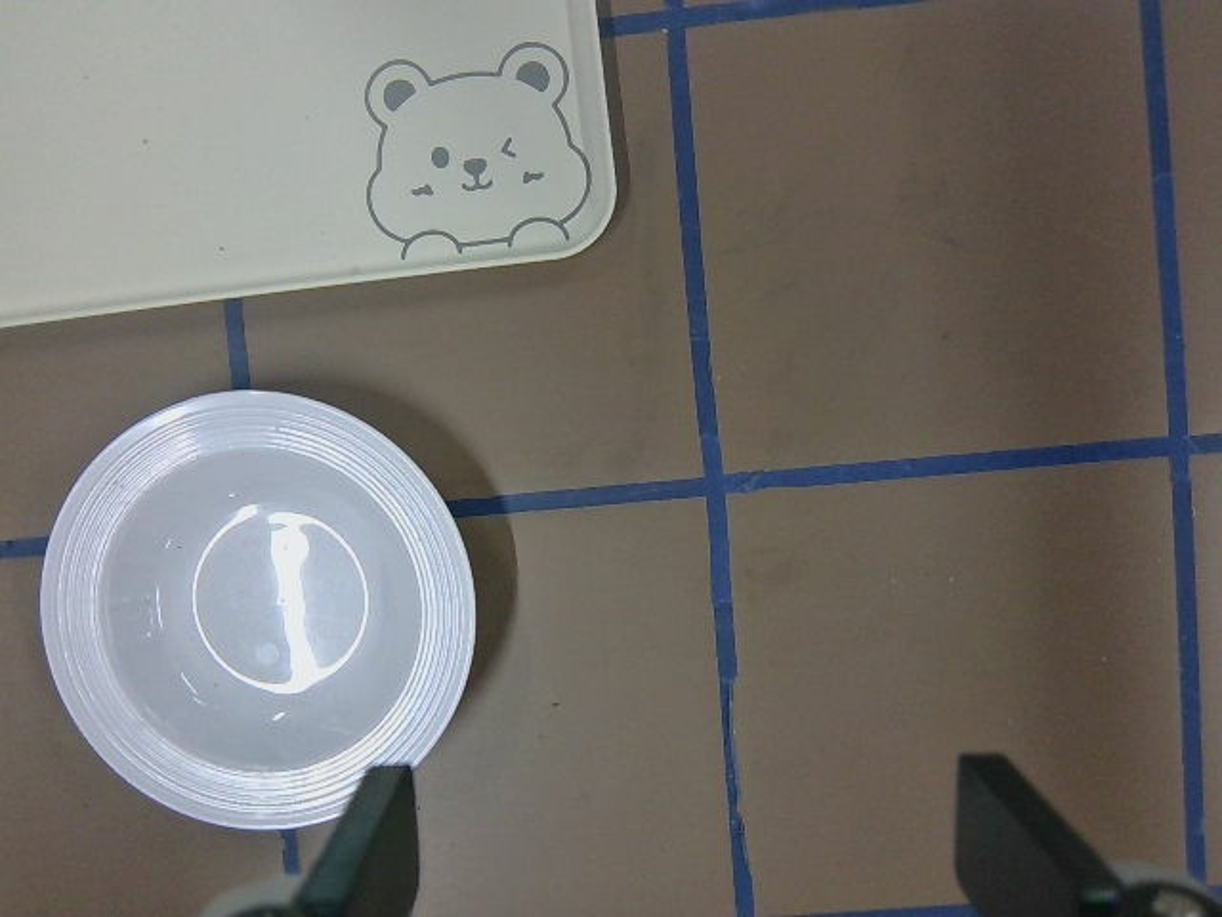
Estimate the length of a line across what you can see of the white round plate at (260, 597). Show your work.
Real span ≈ 22.3 cm
Edge pixels: (77, 722), (435, 491)
Apparent span = √((435 - 77)² + (722 - 491)²) = 426 px
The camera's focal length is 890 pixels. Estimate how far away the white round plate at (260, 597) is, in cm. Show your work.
Depth = focal length · real span / apparent span = 890 · 22.3 / 426 = 46.6 cm
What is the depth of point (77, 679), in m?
0.456
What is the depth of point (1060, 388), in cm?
45.7
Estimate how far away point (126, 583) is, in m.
0.463
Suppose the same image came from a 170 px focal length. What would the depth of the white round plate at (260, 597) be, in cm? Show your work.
Depth = focal length · real span / apparent span = 170 · 22.3 / 426 = 8.9 cm
